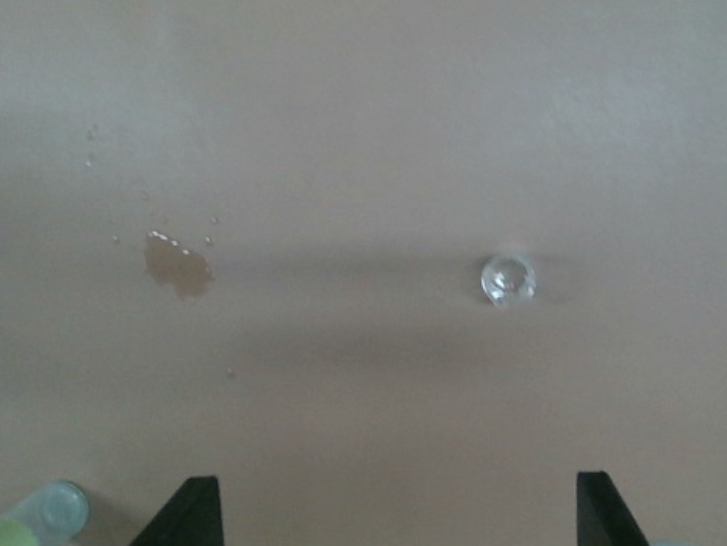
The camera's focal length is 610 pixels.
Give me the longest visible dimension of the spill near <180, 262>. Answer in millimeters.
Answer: 86 mm
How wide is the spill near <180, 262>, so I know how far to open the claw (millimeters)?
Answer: 52 mm
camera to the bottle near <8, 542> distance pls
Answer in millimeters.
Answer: 645 mm
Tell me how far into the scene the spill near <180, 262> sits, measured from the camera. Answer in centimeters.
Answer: 68.7 cm
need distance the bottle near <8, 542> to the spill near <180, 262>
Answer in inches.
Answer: 13.7 in
